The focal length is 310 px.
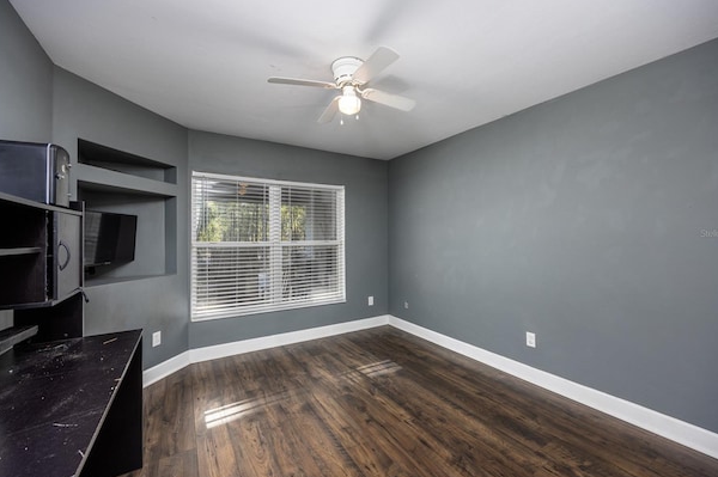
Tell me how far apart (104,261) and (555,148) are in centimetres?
403

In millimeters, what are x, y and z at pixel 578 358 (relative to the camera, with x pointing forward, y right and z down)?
(2536, 1803, 980)

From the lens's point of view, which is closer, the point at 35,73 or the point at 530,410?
the point at 35,73

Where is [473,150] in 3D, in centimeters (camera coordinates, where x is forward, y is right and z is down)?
(341, 128, -99)

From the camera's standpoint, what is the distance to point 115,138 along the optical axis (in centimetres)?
256

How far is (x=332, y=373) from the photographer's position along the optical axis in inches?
120

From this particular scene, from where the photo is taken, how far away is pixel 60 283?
1.33 metres

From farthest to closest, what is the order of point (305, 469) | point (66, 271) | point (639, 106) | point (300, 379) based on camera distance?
point (300, 379)
point (639, 106)
point (305, 469)
point (66, 271)

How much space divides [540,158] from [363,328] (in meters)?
3.06

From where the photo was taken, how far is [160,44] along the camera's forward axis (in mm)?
1876

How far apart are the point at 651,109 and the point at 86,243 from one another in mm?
4349

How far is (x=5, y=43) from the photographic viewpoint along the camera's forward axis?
1.54 metres

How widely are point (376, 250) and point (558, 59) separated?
313 centimetres

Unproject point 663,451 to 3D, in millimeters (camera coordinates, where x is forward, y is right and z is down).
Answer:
(1944, 1909, 1332)

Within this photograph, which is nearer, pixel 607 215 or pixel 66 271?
pixel 66 271

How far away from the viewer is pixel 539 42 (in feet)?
6.12

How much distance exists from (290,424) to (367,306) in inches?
93.9

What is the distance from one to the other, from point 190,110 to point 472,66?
2448 millimetres

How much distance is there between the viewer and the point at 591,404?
2444 millimetres

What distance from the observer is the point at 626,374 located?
2.26 meters

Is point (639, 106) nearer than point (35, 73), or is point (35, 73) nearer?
point (35, 73)

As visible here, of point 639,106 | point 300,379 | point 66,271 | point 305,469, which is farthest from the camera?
point 300,379

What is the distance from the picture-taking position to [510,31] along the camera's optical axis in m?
1.76
